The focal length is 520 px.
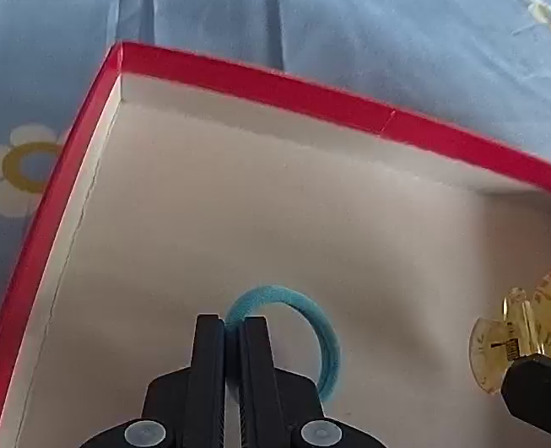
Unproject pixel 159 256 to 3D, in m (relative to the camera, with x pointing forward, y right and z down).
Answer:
(0.155, -0.035, 0.010)

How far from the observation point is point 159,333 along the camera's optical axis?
143mm

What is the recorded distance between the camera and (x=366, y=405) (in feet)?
0.494

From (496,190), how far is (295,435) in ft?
0.516

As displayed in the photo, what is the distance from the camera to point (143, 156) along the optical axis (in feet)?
0.555

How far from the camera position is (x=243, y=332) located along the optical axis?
0.367 feet

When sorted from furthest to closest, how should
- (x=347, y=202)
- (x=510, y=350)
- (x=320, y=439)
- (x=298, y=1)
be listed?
(x=298, y=1), (x=347, y=202), (x=510, y=350), (x=320, y=439)

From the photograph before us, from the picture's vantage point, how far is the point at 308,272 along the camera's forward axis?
167 mm

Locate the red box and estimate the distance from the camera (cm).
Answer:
(49, 227), 12.7 cm

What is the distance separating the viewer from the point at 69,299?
140 millimetres

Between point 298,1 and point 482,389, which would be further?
point 298,1

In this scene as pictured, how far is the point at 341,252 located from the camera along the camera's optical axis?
0.570 feet

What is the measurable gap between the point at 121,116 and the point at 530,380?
0.501 ft

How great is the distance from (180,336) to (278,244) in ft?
0.147

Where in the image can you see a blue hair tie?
(302, 332)

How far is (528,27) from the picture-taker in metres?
0.268

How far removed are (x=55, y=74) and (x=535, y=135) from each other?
0.688ft

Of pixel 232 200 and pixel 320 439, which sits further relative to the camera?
pixel 232 200

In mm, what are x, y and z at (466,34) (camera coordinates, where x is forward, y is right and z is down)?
(243, 100, -96)
